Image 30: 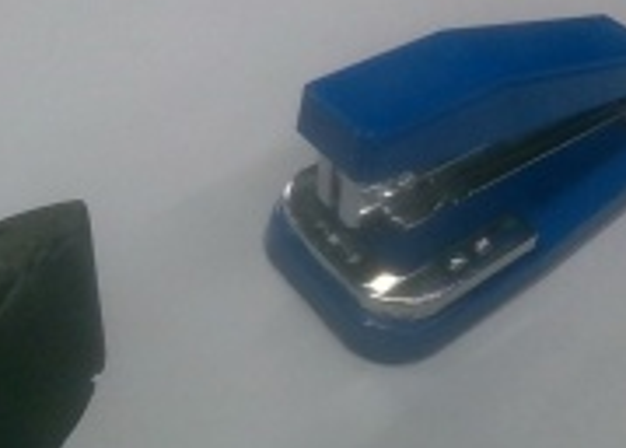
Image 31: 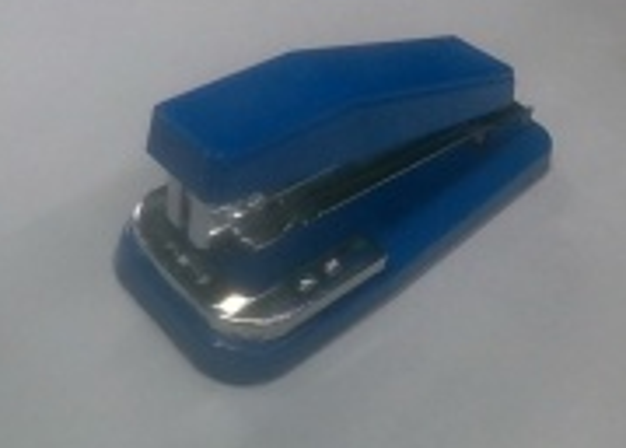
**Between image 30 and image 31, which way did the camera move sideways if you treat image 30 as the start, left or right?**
right

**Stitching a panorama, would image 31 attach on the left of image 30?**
no

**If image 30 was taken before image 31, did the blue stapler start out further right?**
yes

